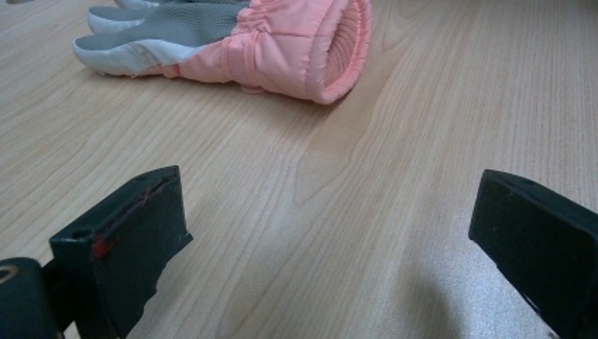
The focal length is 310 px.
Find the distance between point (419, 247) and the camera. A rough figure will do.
roughly 12 cm
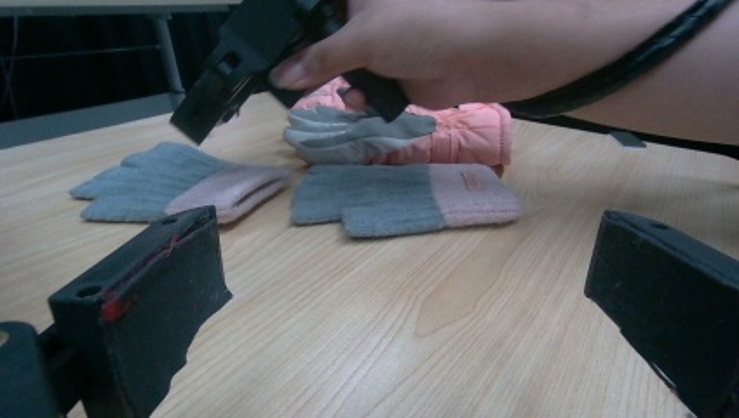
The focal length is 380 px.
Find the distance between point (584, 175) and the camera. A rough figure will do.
roughly 33 cm
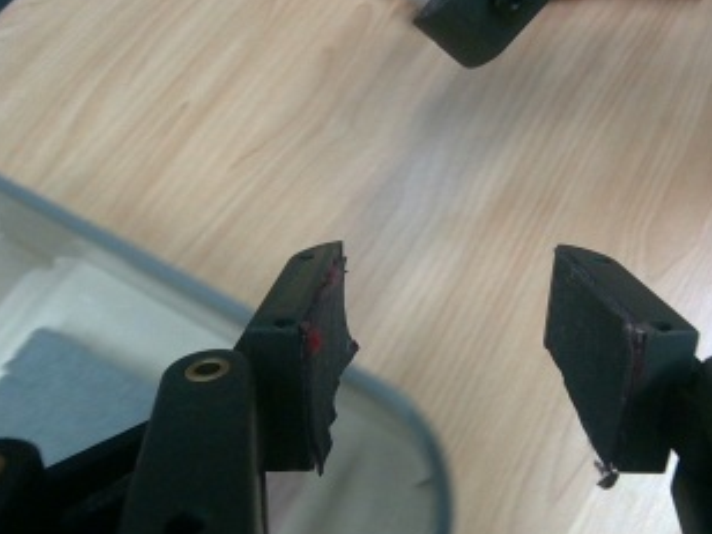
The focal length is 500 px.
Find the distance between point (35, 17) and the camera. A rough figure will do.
roughly 39 cm
